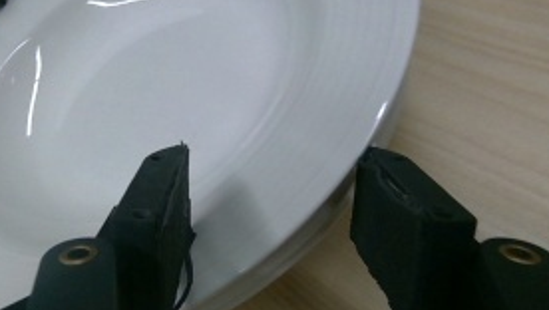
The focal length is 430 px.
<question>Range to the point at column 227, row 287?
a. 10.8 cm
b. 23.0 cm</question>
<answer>a</answer>
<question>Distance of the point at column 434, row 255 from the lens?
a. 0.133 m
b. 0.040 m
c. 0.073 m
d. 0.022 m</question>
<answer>c</answer>
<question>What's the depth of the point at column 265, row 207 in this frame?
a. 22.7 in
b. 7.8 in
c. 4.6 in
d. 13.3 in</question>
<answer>c</answer>
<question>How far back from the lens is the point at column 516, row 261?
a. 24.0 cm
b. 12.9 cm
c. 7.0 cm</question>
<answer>c</answer>
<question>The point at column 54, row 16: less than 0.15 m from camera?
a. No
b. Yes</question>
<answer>a</answer>
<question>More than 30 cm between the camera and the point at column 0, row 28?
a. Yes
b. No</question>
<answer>b</answer>
